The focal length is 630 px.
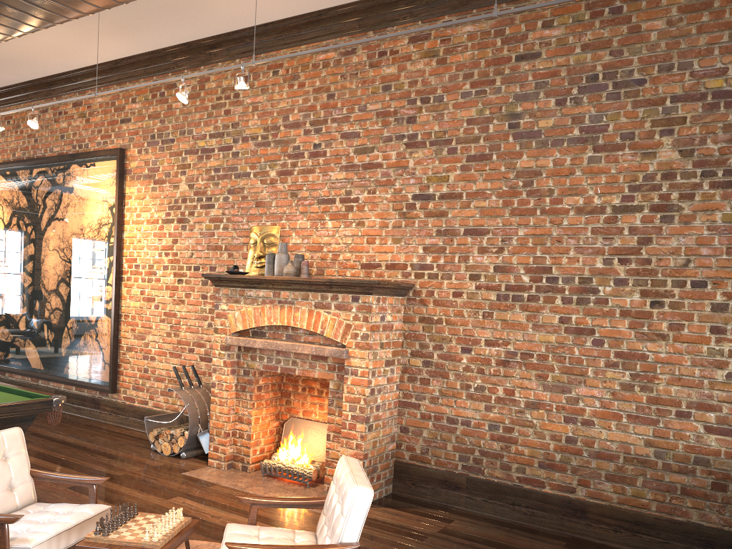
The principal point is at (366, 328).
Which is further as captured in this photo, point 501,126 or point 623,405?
point 501,126

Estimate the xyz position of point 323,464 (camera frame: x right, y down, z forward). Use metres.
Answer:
(-0.40, 1.26, 5.91)

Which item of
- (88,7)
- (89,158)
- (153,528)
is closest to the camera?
(153,528)

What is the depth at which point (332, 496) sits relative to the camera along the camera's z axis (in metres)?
3.41

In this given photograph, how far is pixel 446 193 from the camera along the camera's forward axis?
544 centimetres

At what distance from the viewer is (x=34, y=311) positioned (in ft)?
28.7

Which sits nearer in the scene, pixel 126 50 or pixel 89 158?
pixel 126 50

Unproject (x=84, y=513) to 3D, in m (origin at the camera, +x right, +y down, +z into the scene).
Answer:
(-1.59, 1.05, 3.59)

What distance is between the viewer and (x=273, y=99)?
6.46m

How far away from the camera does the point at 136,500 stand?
17.0ft

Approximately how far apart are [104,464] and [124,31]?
4458mm

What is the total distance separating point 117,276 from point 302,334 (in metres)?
3.26

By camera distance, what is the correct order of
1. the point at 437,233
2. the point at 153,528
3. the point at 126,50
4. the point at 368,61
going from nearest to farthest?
the point at 153,528
the point at 437,233
the point at 368,61
the point at 126,50

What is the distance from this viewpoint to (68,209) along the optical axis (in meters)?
8.28

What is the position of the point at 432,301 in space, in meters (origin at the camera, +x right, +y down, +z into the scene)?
(0.58, -0.24, 5.53)

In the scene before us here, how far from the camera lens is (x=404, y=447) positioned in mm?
5695

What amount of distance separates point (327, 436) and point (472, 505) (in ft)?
4.51

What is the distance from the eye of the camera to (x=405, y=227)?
5.66 m

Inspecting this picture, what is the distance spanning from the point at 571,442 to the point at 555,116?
2.54 meters

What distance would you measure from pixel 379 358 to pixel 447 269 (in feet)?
3.16

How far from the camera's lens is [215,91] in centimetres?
690

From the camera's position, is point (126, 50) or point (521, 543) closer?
point (521, 543)

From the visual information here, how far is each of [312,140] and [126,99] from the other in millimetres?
2964
